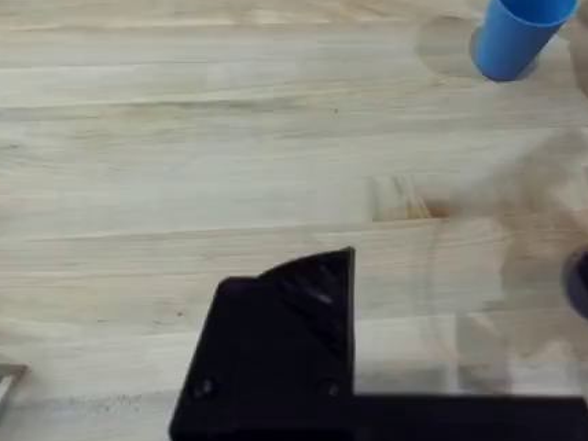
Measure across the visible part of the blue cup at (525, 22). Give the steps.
True size ~ 6.2 cm
Edge pixels: (487, 10), (554, 31)
Size in the image = sqrt((554 - 487)**2 + (31 - 10)**2) = 70 px
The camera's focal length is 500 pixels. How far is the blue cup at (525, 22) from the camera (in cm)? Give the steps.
Depth = focal length * true size / size in the image = 500 * 6.2 / 70 = 44.3 cm
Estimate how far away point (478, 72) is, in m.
0.537
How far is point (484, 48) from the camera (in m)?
0.504
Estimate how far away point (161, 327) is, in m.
0.439
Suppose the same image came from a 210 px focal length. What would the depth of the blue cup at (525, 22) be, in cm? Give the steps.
Depth = focal length * true size / size in the image = 210 * 6.2 / 70 = 18.6 cm
